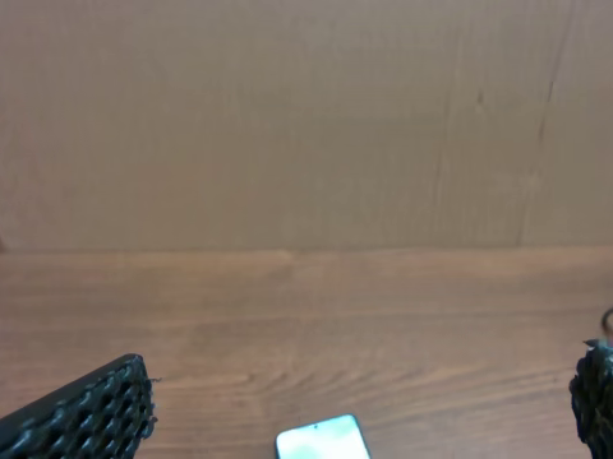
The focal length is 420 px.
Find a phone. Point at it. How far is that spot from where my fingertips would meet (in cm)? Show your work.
Where the fingertips would meet: at (347, 376), depth ≈ 9.5 cm
Phone: at (328, 439), depth ≈ 36.2 cm
Ahead = object depth − fingertip depth = 36.2 − 9.5 = 26.7 cm
Right of the fingertips ≈ -1.9 cm
Down from the fingertips ≈ 15.0 cm
Straight-line distance = √(ahead² + right² + down²) = √(26.7² + (-1.9)² + 15.0²) = 30.7 cm
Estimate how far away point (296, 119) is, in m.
0.573
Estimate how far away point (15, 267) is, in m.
0.608
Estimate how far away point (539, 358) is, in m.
0.460
